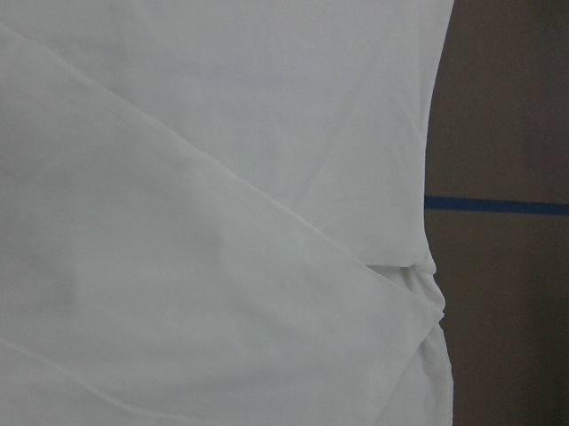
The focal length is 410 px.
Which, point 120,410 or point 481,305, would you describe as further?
point 481,305

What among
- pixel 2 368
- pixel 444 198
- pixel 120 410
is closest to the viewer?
pixel 2 368

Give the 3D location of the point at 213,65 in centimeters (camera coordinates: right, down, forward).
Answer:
(-4.2, -8.8, 24.3)

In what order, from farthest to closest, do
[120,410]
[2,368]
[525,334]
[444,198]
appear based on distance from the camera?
[525,334], [444,198], [120,410], [2,368]

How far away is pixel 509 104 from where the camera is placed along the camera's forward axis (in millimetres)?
347

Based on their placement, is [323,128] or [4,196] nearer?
[4,196]

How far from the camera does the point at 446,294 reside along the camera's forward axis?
0.32 m

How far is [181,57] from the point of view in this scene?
0.24 m

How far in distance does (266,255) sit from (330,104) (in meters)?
0.11

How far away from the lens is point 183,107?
9.32 inches

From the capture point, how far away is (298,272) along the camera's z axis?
10.28 inches

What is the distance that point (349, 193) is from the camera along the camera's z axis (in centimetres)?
27.8

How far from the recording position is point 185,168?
9.31 inches

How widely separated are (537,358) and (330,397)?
20.7 centimetres

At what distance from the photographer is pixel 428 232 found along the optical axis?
0.31 metres

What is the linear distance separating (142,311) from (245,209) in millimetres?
81

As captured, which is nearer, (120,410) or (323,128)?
(120,410)

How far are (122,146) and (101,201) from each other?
32mm

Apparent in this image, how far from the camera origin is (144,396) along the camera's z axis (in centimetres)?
22.4

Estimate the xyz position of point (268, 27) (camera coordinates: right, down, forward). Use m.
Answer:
(-0.011, -0.117, 0.257)

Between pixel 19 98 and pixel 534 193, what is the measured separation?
0.38 meters

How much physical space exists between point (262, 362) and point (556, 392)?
28.7cm

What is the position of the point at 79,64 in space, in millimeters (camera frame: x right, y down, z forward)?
(-107, -79, 215)
